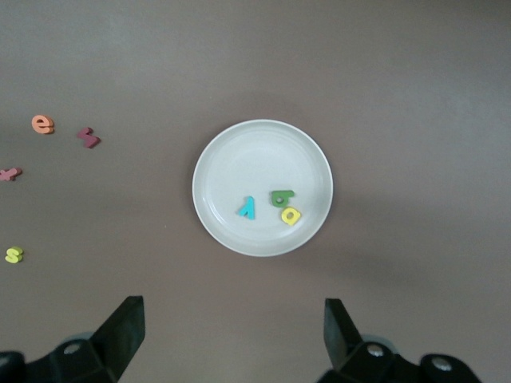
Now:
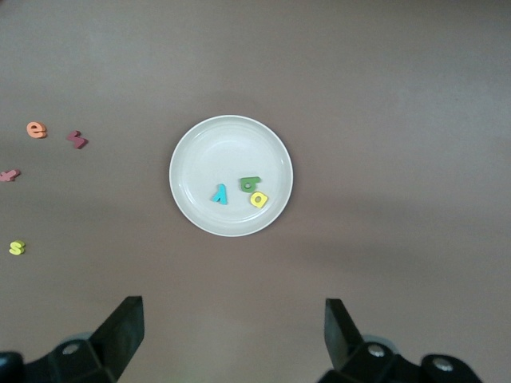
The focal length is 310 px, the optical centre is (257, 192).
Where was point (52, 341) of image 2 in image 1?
hidden
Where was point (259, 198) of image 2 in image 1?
[291, 214]
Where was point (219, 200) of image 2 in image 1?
[246, 214]
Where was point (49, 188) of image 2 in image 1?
[54, 191]
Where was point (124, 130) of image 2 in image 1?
[142, 130]
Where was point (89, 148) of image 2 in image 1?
[101, 147]
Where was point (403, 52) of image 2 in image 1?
[468, 57]
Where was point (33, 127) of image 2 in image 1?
[39, 121]
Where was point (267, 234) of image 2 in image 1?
[296, 255]
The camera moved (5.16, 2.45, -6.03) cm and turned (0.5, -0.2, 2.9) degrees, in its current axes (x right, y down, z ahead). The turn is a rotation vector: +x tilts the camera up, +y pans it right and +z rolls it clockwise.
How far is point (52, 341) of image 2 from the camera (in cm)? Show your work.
Same point in image 1: hidden, so can't triangulate
Depth: about 60.3 cm
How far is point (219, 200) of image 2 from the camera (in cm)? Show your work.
Same point in image 1: (246, 214)
Lens distortion: small
With the camera's turn undone = (246, 214) rotated by (-0.5, 0.2, -2.9) degrees = (248, 217)
Parallax in x = 248 - 219 = 29 px
Pixels from centre = 248 - 257 = -9 px
Depth = (focal length * move right - pixels from centre * move ahead) / parallax = (310 * 5.16 - (-9) * (-6.03)) / 29 = (1599.6 - 54.27) / 29 = 1545.33 / 29 = 53.3 cm
